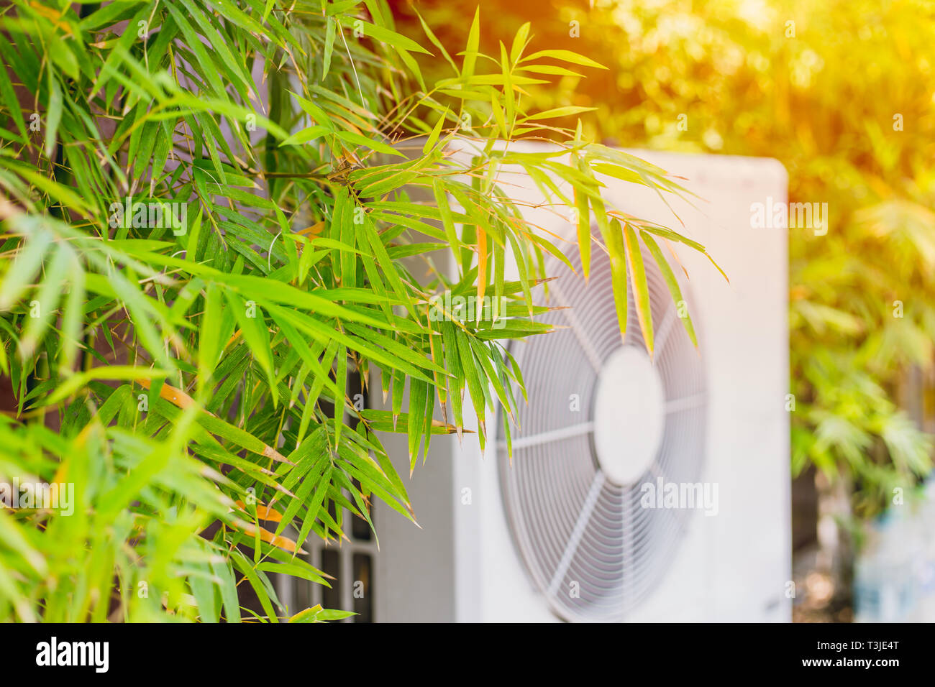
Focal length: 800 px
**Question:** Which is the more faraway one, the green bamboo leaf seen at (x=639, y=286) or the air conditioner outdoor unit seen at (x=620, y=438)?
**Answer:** The air conditioner outdoor unit.

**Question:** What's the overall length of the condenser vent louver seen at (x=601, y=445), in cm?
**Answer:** Approx. 43.9 centimeters.

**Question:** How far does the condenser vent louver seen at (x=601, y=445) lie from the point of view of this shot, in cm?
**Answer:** Approx. 89.3 centimeters.

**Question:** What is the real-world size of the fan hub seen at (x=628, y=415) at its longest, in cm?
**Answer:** Approx. 15.9 centimeters.

